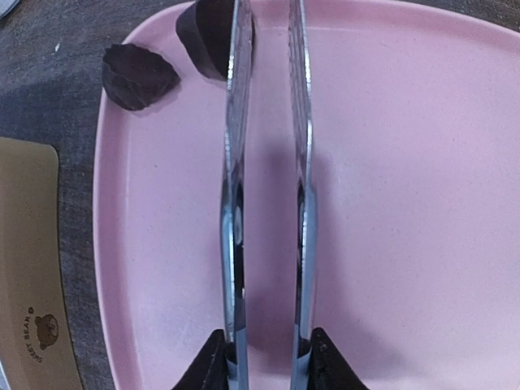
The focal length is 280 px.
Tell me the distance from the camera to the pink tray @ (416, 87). 9.1 cm
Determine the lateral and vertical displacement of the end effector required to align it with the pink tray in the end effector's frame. Right: 5.8 cm, up: 8.8 cm
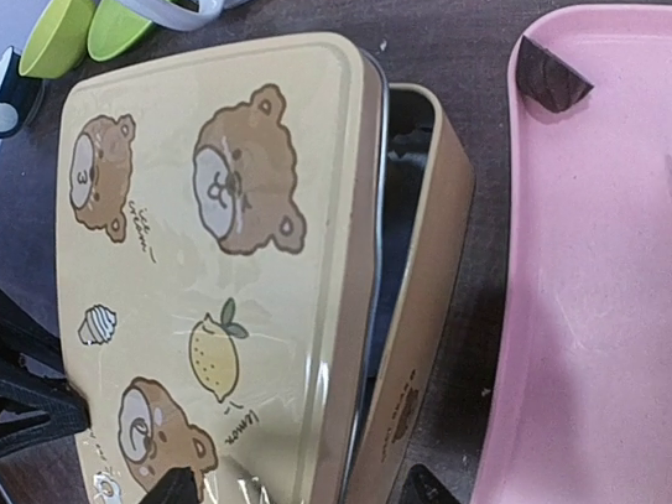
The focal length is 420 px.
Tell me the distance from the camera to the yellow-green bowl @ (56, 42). 31.6 cm
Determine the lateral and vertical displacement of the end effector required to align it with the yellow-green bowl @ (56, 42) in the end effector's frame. Left: 22.2 cm, up: 15.1 cm
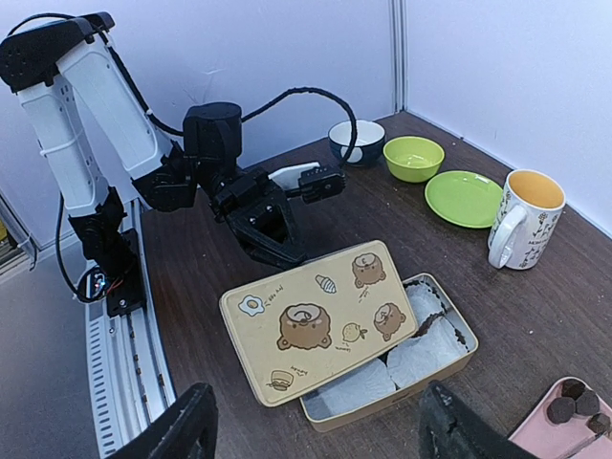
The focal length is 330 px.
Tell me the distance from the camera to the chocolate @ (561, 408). 23.6 cm
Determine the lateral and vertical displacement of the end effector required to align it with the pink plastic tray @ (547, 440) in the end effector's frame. Right: 25.0 cm, down: 21.3 cm
